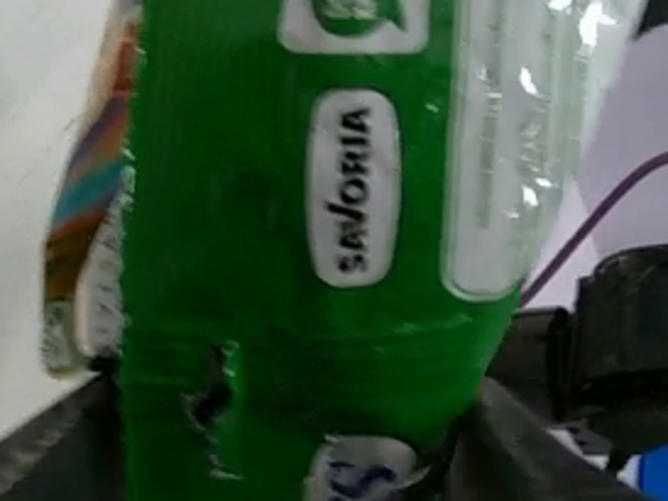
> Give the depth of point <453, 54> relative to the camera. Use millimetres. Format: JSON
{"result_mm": 104}
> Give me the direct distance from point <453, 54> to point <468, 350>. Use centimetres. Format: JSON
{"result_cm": 3.5}
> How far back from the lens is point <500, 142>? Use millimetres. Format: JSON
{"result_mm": 108}
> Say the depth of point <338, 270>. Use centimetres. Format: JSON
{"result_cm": 10.8}
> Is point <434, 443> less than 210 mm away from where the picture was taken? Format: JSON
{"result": true}
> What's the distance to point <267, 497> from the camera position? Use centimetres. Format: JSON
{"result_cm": 12.0}
